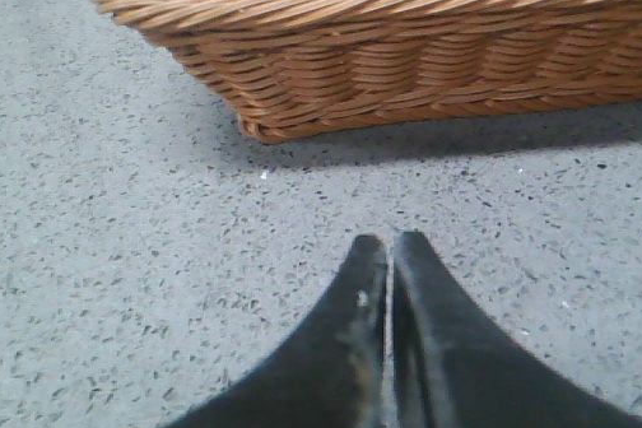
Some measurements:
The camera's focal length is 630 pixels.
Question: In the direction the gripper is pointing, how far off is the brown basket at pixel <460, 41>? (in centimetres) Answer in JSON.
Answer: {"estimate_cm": 9.4}

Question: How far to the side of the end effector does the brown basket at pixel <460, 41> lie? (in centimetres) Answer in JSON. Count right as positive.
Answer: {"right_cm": 2.5}

